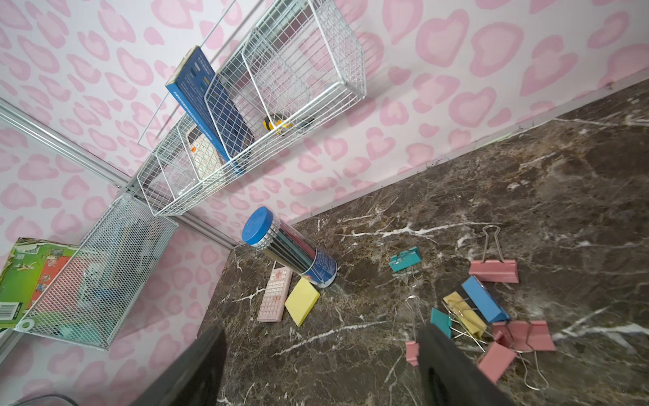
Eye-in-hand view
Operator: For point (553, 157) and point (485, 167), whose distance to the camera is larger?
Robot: point (485, 167)
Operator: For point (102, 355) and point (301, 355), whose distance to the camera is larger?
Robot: point (102, 355)
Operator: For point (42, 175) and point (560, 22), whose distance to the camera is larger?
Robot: point (42, 175)
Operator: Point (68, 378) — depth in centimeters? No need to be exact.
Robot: 58
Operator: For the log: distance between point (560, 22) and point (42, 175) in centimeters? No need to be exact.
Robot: 114
